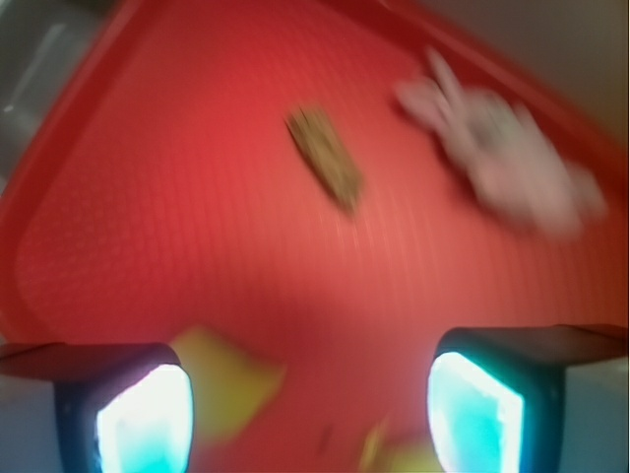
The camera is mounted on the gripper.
- Need depth of the surface at (365,32) from the camera. (Unit: inches)
- 7.5 in
- The surface at (477,91) — depth? (Unit: inches)
- 7.0 in
- What's the range from the camera to the surface at (473,76)? (Unit: inches)
- 7.0 in
- how far away is the surface at (113,41) from the camera in this shot
(Unit: inches)
- 7.7 in
- Where along the depth axis is the surface at (484,304), counting from the camera? (Unit: inches)
- 7.0 in
- Determine the distance from the surface at (473,76) to the surface at (113,41). (Unit: inches)
- 8.7 in
